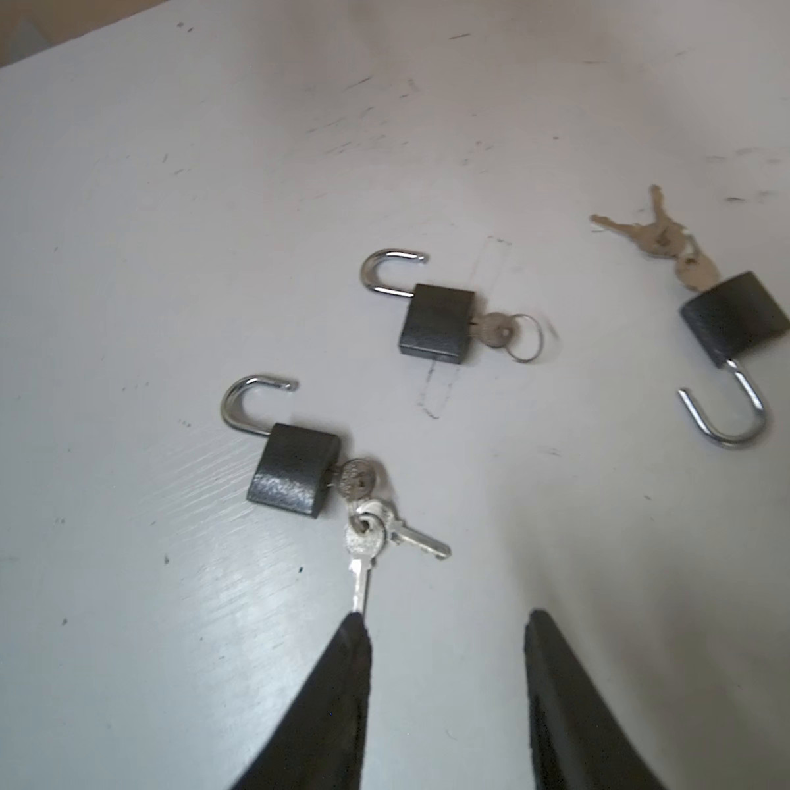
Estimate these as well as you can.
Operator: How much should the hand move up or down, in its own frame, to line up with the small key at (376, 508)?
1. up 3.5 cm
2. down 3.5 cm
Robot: 2. down 3.5 cm
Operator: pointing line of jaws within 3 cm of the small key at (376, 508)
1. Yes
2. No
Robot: 2. No
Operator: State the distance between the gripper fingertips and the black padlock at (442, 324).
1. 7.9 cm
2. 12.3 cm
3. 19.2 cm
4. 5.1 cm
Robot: 2. 12.3 cm
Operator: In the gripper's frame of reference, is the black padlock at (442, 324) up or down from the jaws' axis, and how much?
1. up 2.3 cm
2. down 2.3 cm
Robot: 1. up 2.3 cm
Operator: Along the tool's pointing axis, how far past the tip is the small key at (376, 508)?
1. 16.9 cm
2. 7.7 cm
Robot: 2. 7.7 cm
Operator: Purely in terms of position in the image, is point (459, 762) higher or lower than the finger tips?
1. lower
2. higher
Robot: 1. lower
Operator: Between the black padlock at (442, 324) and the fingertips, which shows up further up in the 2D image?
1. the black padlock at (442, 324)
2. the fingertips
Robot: 1. the black padlock at (442, 324)
